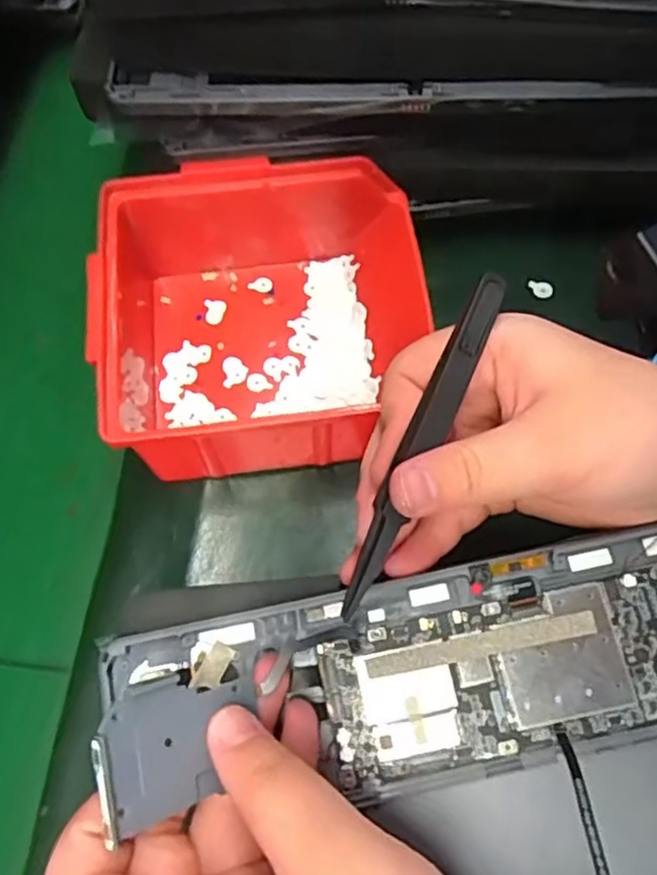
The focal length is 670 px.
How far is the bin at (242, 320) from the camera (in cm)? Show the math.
Edge pixels: (85, 318), (434, 320)
Real size parallel to the image plane ≈ 15.4 cm
Size in pixels = √((434 − 85)² + (320 − 318)²) = 349 px
Depth = focal length × real size / size in pixels = 670 × 15.4 / 349 = 29.6 cm
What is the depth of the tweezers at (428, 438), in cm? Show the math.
Edge pixels: (500, 276), (341, 617)
Real size parallel to the image plane ≈ 11.6 cm
Size in pixels = √((500 − 341)² + (617 − 276)²) = 376 px
Depth = focal length × real size / size in pixels = 670 × 11.6 / 376 = 20.7 cm
